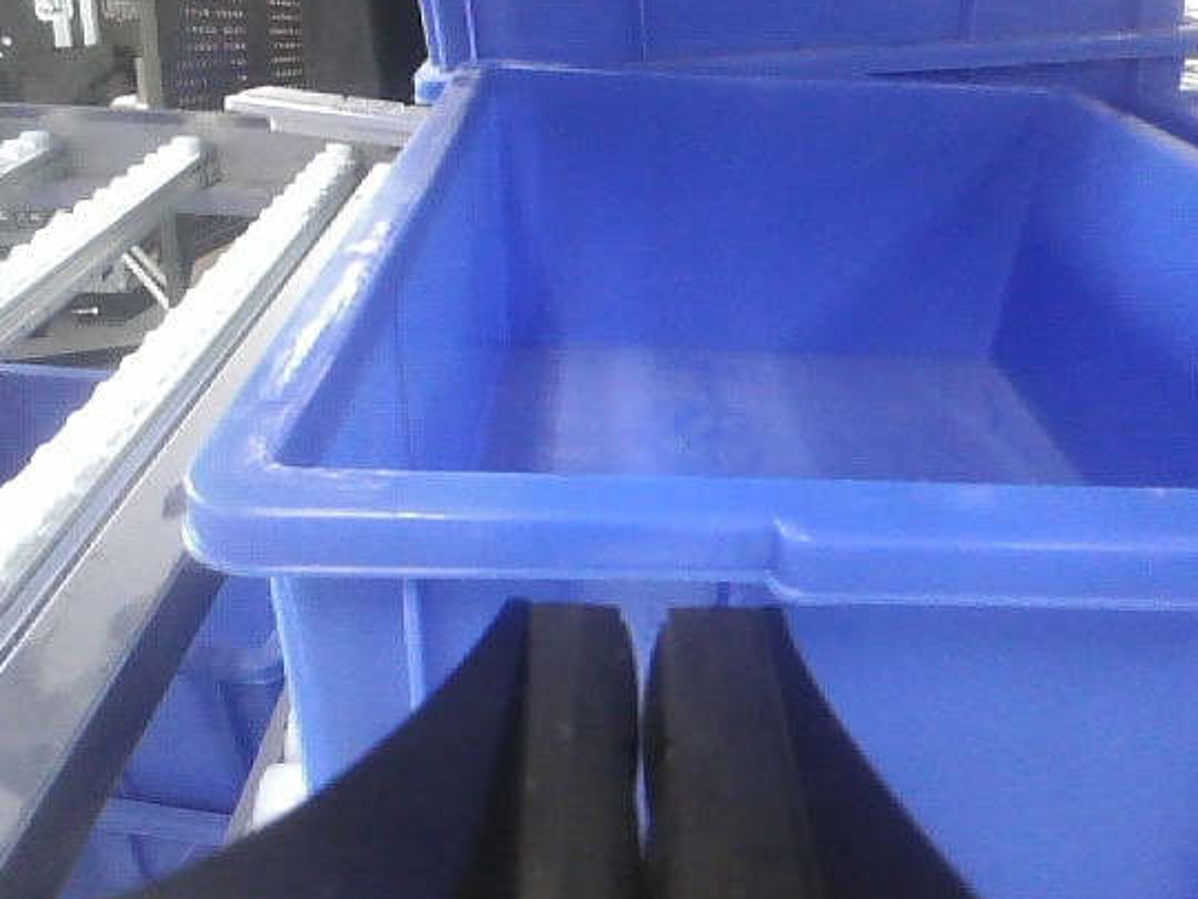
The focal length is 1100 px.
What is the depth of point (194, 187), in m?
1.066
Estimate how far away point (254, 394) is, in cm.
25.3
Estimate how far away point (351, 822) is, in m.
0.076
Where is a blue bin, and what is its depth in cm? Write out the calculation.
Pixel: (1085, 9)
Endpoints: (425, 19), (1181, 12)
Size in pixels = √((1181 − 425)² + (19 − 12)²) = 756 px
Real size ≈ 43.0 cm
Depth = focal length × real size / size in pixels = 1100 × 43.0 / 756 = 62.6 cm
